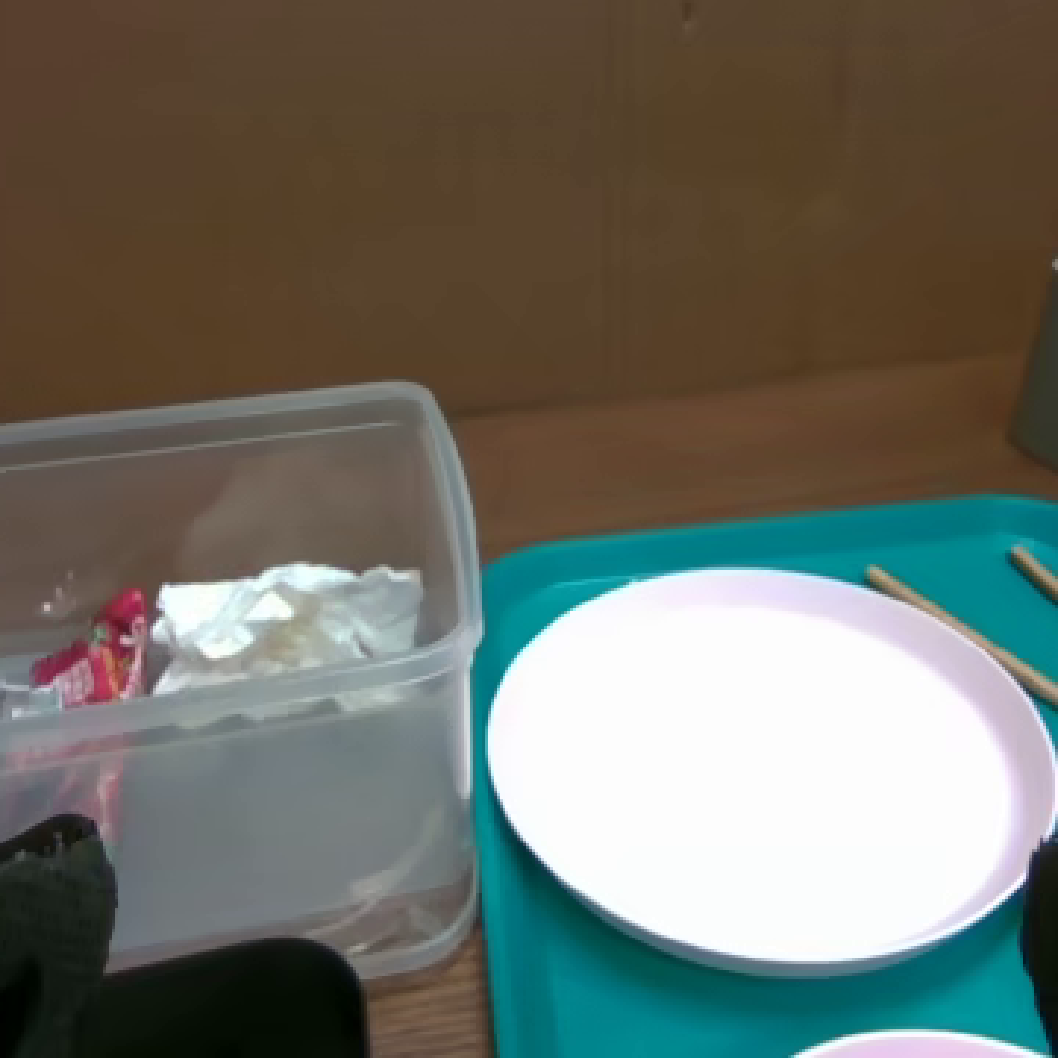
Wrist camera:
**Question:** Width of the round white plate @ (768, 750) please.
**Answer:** Approximately 18.3 cm.

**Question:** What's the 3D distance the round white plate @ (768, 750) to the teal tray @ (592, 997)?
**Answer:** Roughly 11.1 cm.

